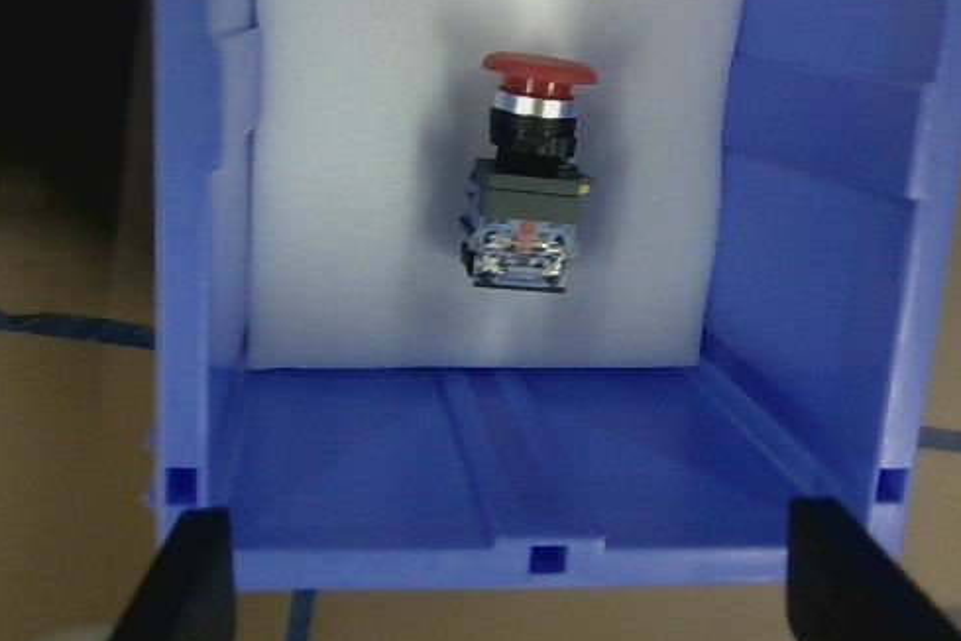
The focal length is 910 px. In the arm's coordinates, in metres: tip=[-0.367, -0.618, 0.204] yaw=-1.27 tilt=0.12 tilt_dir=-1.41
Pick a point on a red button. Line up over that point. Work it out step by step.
Red button: pixel (531, 175)
Going straight down, the gripper lands at: (413, 290)
Offset right in the image ≈ 0.037 m
Offset up in the image ≈ 0.045 m
Image right, in the arm's axes = (cos(yaw), sin(yaw)) = (cos(-1.27), sin(-1.27)) = (0.296, -0.955)
Image up, in the arm's axes = (-sin(yaw), cos(yaw)) = (0.955, 0.296)
Move = offset right · image right + offset up · image up = 0.037 · (0.296, -0.955) + 0.045 · (0.955, 0.296) = (0.054, -0.022) m
New position = tip + move = (-0.367, -0.618) + (0.054, -0.022) = (-0.313, -0.640) m
Length of the move = √(0.054² + (-0.022)²) = 0.058 m
Lined up already (within 0.02 m)? 0.058 ≥ 0.02, so no
